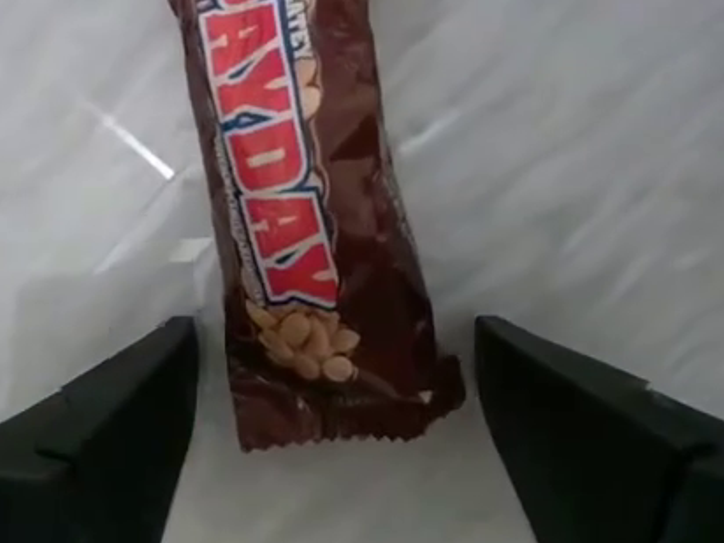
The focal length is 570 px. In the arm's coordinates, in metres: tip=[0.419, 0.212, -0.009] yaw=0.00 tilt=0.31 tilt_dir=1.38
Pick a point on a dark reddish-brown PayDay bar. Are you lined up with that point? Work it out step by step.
Dark reddish-brown PayDay bar: pixel (304, 197)
Where the gripper would land: (335, 355)
Error right in the picture: about -0.009 m
Error up in the picture: about 0.028 m
Picture right, in the arm's axes = (cos(yaw), sin(yaw)) = (cos(0.00), sin(0.00)) = (1.000, 0.000)
Picture up, in the arm's axes = (-sin(yaw), cos(yaw)) = (0.000, 1.000)
Move = error right * picture right + error up * picture up = -0.009 * (1.000, 0.000) + 0.028 * (0.000, 1.000) = (-0.009, 0.028) m
New position = tip + move = (0.419, 0.212) + (-0.009, 0.028) = (0.410, 0.240) m
Length of the move = sqrt((-0.009)^2 + 0.028^2) = 0.029 m
Lined up (within 0.02 m)? 0.029 >= 0.02, so no
